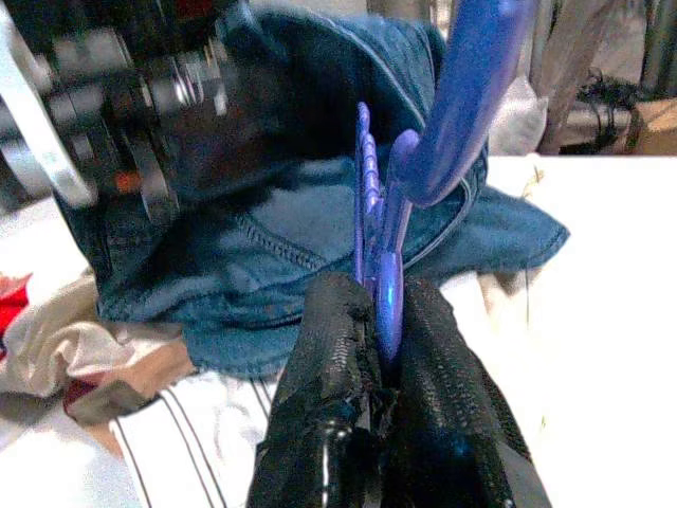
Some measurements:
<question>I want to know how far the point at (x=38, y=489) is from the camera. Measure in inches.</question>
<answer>about 11.2 in</answer>
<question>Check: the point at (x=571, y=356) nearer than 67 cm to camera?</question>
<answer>yes</answer>
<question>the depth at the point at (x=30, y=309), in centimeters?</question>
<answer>about 34.8 cm</answer>
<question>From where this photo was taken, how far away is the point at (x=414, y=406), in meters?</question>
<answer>about 0.064 m</answer>
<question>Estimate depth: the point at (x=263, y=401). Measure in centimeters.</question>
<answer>about 28.1 cm</answer>
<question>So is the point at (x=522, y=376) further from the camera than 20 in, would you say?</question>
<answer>no</answer>
